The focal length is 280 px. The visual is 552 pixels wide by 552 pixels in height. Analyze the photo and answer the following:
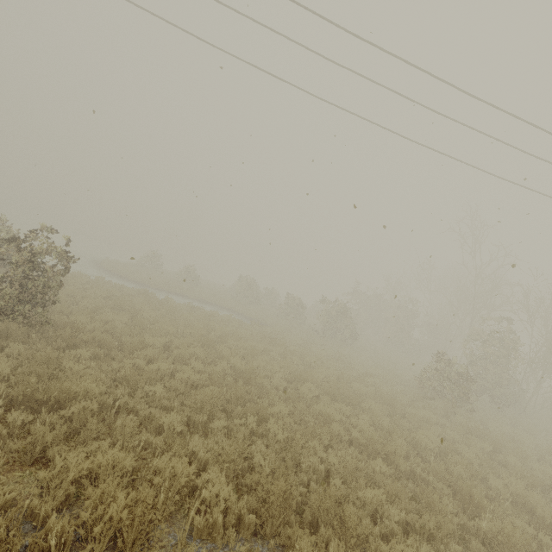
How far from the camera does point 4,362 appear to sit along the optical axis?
5.98 m

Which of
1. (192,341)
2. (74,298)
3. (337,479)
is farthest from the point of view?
(74,298)

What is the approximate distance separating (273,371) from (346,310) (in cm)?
1220

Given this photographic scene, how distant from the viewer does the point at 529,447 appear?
35.8ft

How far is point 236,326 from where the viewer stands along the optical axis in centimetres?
1644

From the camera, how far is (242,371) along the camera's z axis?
10219mm

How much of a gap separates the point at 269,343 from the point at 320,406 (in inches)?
297

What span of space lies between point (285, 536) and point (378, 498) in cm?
209

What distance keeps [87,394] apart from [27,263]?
4.52 m

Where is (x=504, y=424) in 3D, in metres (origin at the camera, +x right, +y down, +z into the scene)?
(10.37, 6.76, 12.55)

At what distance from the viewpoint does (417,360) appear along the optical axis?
79.1 feet

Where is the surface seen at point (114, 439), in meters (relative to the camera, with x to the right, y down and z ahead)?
(-3.02, 3.05, 5.15)

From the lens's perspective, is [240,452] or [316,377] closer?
[240,452]

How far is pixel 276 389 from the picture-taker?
9.94m

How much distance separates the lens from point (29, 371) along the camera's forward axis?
5984 mm

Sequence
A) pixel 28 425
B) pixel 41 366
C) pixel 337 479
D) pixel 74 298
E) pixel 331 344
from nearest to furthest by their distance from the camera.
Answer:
1. pixel 28 425
2. pixel 337 479
3. pixel 41 366
4. pixel 74 298
5. pixel 331 344

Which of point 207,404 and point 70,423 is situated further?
point 207,404

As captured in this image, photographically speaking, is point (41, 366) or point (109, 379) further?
point (109, 379)

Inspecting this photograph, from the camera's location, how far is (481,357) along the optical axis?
16.0 meters

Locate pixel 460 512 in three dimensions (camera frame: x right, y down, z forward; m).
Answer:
(3.95, 5.07, 5.91)

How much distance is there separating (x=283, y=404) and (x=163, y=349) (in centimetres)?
487

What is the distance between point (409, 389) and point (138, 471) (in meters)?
13.1
